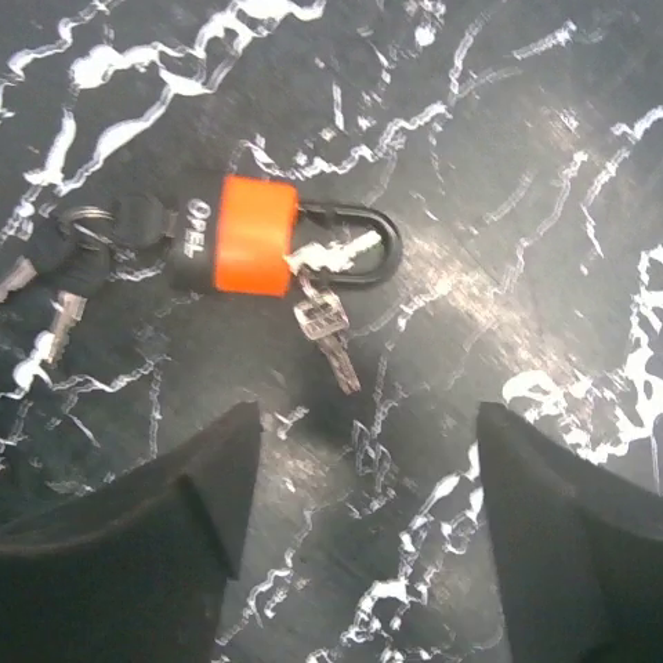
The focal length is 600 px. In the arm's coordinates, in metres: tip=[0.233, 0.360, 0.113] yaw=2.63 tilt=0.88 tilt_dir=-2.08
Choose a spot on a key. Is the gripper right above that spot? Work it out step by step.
Key: pixel (51, 245)
Where the gripper would land: (369, 386)
Gap right in the image ≈ -0.124 m
Gap up in the image ≈ 0.056 m
Image right, in the arm's axes = (cos(yaw), sin(yaw)) = (cos(2.63), sin(2.63)) = (-0.872, 0.490)
Image up, in the arm's axes = (-sin(yaw), cos(yaw)) = (-0.490, -0.872)
Move = gap right × image right + gap up × image up = -0.124 × (-0.872, 0.490) + 0.056 × (-0.490, -0.872) = (0.081, -0.110) m
Target = tip + move = (0.233, 0.360) + (0.081, -0.110) = (0.314, 0.250) m
Distance to move = √(0.081² + (-0.110)²) = 0.137 m
Lined up (within 0.02 m)? 0.137 ≥ 0.02, so no
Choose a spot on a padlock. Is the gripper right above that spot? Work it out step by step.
Padlock: pixel (239, 213)
Where the gripper would land: (369, 386)
Gap right in the image ≈ -0.047 m
Gap up in the image ≈ 0.064 m
Image right, in the arm's axes = (cos(yaw), sin(yaw)) = (cos(2.63), sin(2.63)) = (-0.872, 0.490)
Image up, in the arm's axes = (-sin(yaw), cos(yaw)) = (-0.490, -0.872)
Move = gap right × image right + gap up × image up = -0.047 × (-0.872, 0.490) + 0.064 × (-0.490, -0.872) = (0.010, -0.079) m
Target = tip + move = (0.233, 0.360) + (0.010, -0.079) = (0.243, 0.281) m
Distance to move = √(0.010² + (-0.079)²) = 0.080 m
Lined up (within 0.02 m)? 0.080 ≥ 0.02, so no
